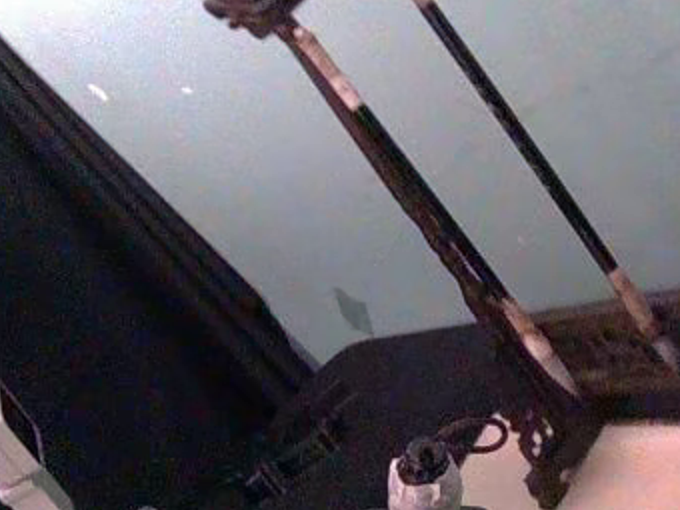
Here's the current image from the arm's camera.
What depth does the camera see the spot at pixel (93, 231) at (cm)? Answer in JSON.
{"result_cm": 108.6}
camera to the spot at pixel (385, 373) distance pls
(Unit: cm) Answer in JSON.
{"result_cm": 88.1}
Which is the closer of the two, the spot at pixel (65, 479) or the spot at pixel (631, 369)? Answer in JSON.
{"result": "spot at pixel (631, 369)"}
Tell me if the spot at pixel (463, 83) is farther away than the spot at pixel (557, 29). Answer in JSON.
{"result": true}
